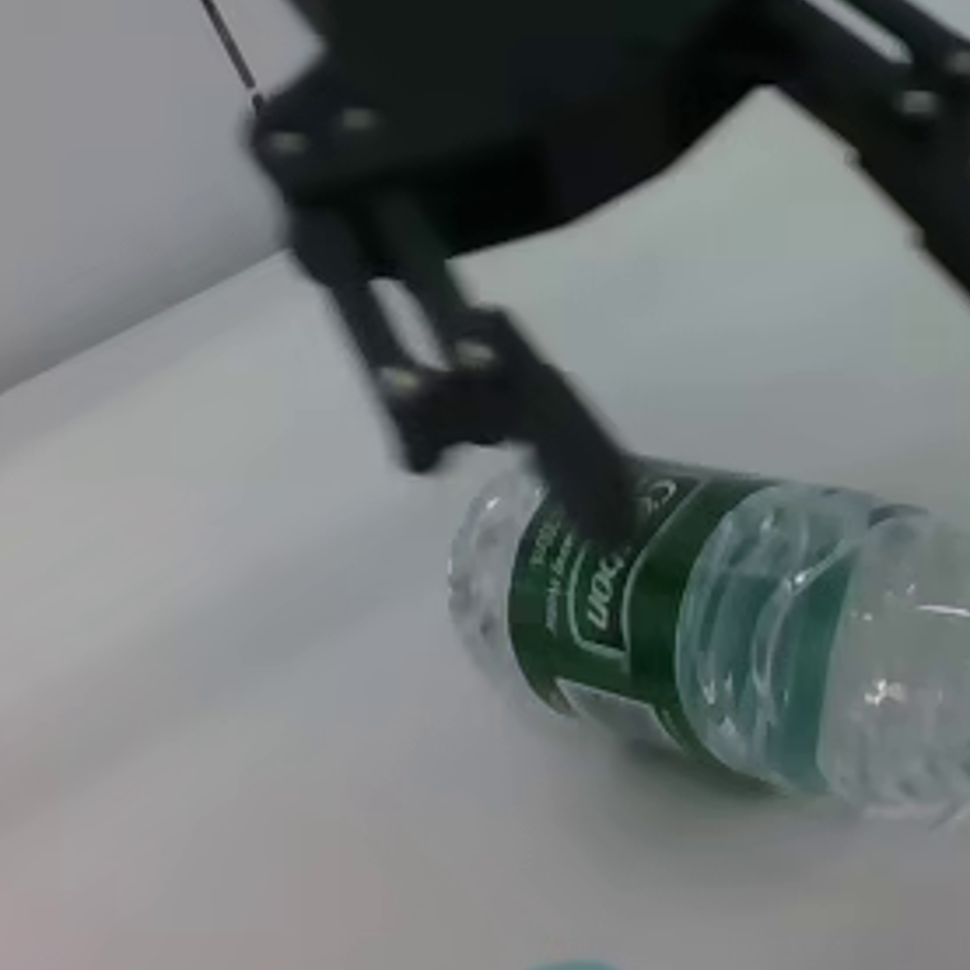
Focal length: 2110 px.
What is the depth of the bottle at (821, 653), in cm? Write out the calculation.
True size ≈ 6.0 cm
Opposite edges: (784, 791), (865, 497)
Size in pixels = √((865 − 784)² + (791 − 497)²) = 305 px
Depth = focal length × true size ÷ size in pixels = 2110 × 6.0 ÷ 305 = 41.5 cm
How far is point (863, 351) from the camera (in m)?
0.603
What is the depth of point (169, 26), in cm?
85.3
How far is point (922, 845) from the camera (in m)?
0.412
